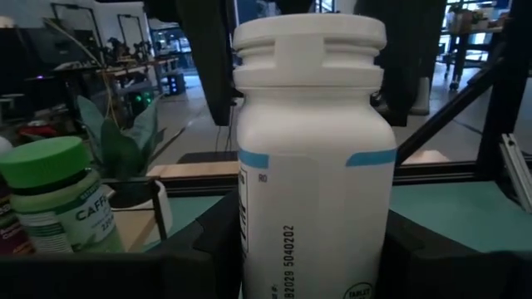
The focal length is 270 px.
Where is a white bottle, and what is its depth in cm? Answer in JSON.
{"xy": [317, 140], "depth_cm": 5.7}
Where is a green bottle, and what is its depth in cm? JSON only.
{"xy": [60, 203], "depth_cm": 16.3}
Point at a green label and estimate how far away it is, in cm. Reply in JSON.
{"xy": [69, 228], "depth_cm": 16.9}
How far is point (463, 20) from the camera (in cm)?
383.3
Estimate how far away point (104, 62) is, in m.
3.902
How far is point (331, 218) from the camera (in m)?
0.062
